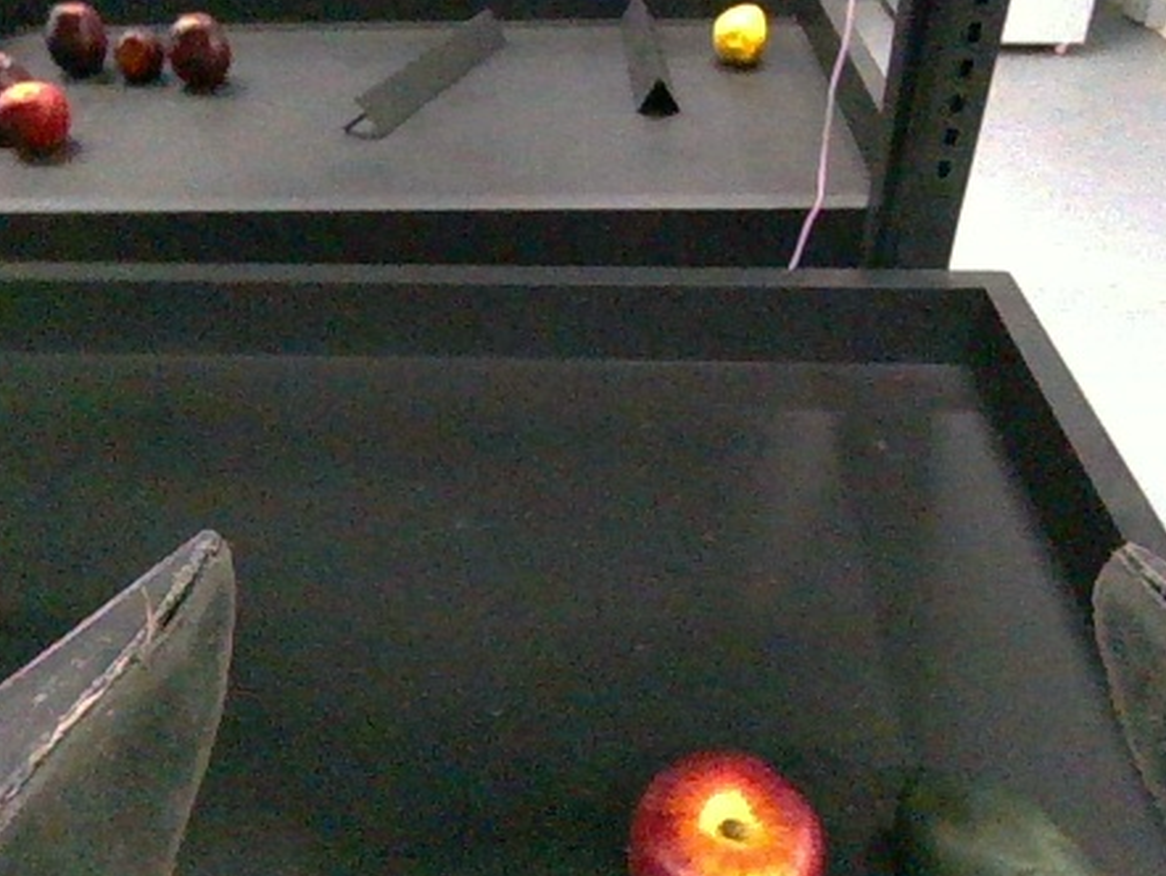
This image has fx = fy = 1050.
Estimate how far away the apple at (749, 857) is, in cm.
43.8
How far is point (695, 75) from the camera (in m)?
1.30
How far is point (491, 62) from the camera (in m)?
1.36
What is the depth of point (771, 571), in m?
0.63
